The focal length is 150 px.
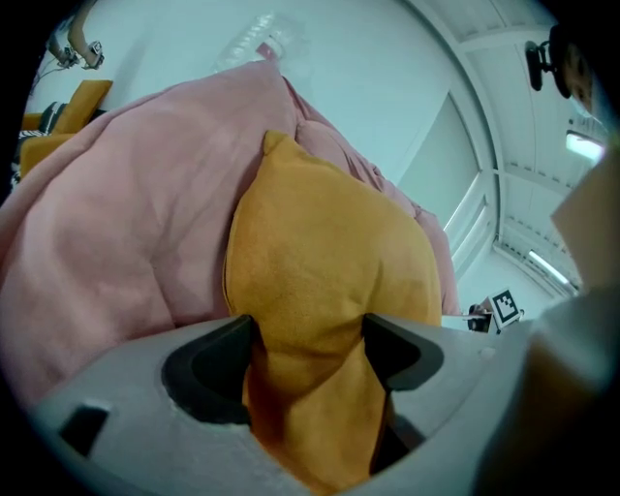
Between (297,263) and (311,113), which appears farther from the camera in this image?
(311,113)

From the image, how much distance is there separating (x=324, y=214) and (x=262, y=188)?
0.053m

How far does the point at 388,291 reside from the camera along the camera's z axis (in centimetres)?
9.1

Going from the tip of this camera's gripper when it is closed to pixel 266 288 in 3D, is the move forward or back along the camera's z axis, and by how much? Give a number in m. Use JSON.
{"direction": "back", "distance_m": 0.019}

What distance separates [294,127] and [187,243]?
0.712 feet

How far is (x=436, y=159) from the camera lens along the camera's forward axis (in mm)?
1019

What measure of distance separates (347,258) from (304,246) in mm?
29

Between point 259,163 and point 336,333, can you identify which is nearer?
point 336,333

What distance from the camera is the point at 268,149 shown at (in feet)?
0.401

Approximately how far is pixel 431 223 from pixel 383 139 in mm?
808

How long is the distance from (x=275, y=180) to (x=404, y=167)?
49.72 inches

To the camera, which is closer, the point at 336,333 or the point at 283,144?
the point at 336,333

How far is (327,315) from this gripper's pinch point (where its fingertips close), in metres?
0.026

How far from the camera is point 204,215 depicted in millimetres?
85

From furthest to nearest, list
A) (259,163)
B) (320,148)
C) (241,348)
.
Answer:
(320,148)
(259,163)
(241,348)

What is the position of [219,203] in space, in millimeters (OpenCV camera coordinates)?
(-65, -29, 93)

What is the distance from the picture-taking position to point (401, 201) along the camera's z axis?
1.038ft

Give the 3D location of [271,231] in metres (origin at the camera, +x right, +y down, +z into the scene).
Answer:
(-0.026, -0.009, 0.097)

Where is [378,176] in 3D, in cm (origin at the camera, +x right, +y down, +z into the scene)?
(14.7, -14.6, 28.5)

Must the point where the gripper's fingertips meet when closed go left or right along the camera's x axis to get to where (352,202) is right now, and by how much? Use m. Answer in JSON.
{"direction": "right", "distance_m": 0.021}

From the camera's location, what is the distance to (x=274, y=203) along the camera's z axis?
0.102 m

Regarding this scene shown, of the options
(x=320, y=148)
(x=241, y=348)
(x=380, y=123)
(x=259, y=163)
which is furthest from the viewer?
(x=380, y=123)

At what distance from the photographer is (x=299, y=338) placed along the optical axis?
81 millimetres

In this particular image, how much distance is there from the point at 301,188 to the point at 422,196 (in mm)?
1602

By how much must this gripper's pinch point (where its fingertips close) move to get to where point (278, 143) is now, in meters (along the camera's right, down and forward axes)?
(-0.039, -0.151, 0.014)

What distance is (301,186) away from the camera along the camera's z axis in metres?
0.107

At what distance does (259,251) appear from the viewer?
9.5cm
